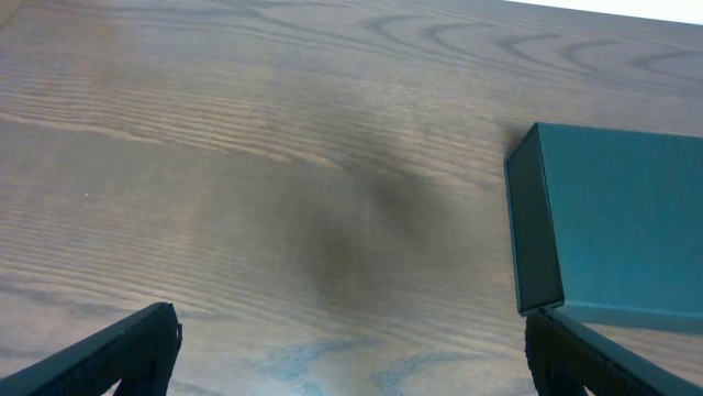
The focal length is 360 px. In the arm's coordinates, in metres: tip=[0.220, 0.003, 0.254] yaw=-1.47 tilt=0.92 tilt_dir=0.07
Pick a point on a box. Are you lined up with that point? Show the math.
Box: pixel (606, 185)
Going straight down, the gripper lands at: (340, 360)
Error right in the image ≈ 0.242 m
Error up in the image ≈ 0.145 m
Image right, in the arm's axes = (cos(yaw), sin(yaw)) = (cos(-1.47), sin(-1.47)) = (0.101, -0.995)
Image up, in the arm's axes = (-sin(yaw), cos(yaw)) = (0.995, 0.101)
Move = error right × image right + error up × image up = 0.242 × (0.101, -0.995) + 0.145 × (0.995, 0.101) = (0.169, -0.226) m
Target = tip + move = (0.220, 0.003) + (0.169, -0.226) = (0.389, -0.223) m
Length of the move = √(0.169² + (-0.226)²) = 0.282 m
Lined up (within 0.02 m)? 0.282 ≥ 0.02, so no
